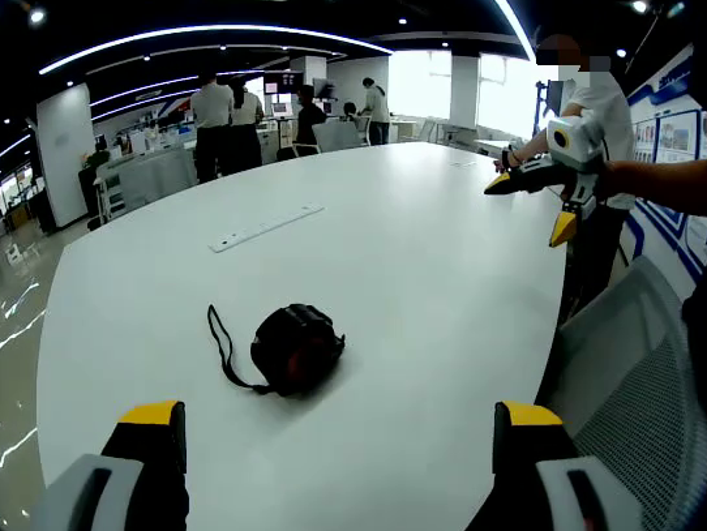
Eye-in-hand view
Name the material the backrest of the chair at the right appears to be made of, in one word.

Mesh

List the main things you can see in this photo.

White table, black strapped object, grippers, people, chairs, windows

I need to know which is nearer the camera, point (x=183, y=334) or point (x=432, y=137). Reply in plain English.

Point (x=183, y=334) is closest.

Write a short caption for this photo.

Gripper's view of a busy office

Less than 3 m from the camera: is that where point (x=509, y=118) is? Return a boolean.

false

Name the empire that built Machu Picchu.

The Inca Empire

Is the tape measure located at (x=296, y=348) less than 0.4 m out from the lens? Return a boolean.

true

